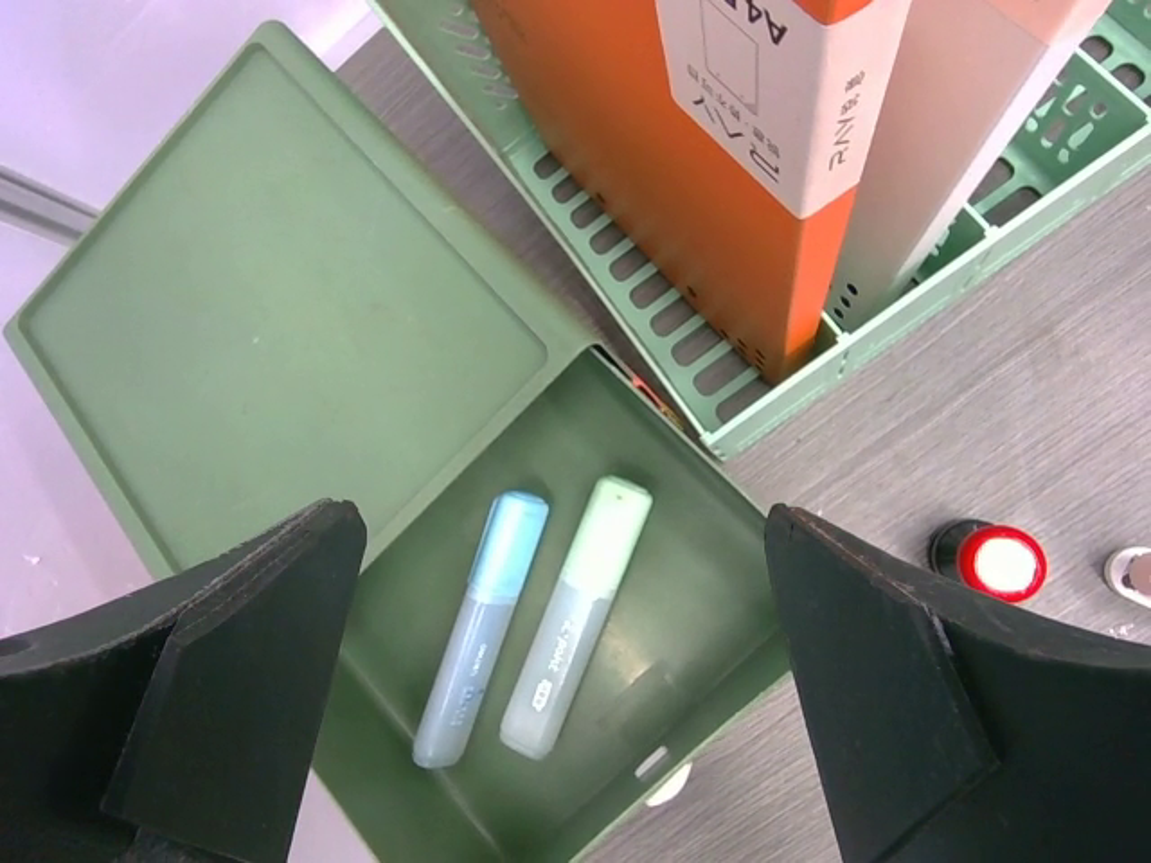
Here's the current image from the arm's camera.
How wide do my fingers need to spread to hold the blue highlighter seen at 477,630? ~2.1 cm
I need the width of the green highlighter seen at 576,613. ~2.3 cm
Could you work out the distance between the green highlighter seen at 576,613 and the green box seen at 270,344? ~15.8 cm
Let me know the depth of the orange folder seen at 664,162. ~27.9 cm
